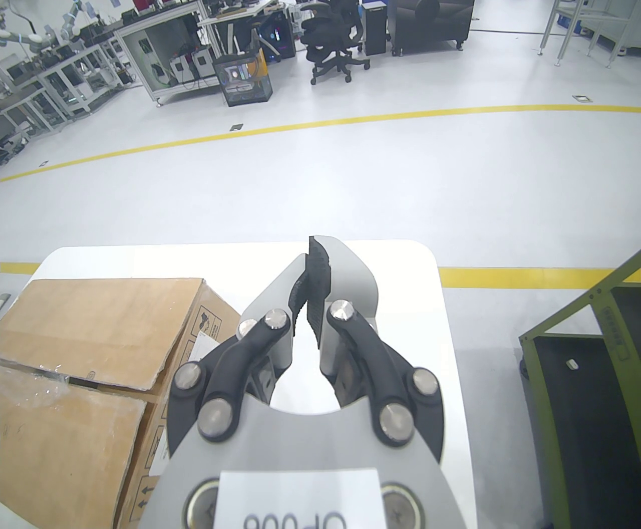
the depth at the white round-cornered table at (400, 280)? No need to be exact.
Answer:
About 40 cm from the camera.
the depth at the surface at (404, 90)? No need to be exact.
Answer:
About 208 cm from the camera.
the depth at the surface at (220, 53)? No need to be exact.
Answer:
About 255 cm from the camera.
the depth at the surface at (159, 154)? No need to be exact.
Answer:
About 217 cm from the camera.
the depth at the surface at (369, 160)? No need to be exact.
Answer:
About 157 cm from the camera.
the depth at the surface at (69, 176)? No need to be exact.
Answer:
About 231 cm from the camera.
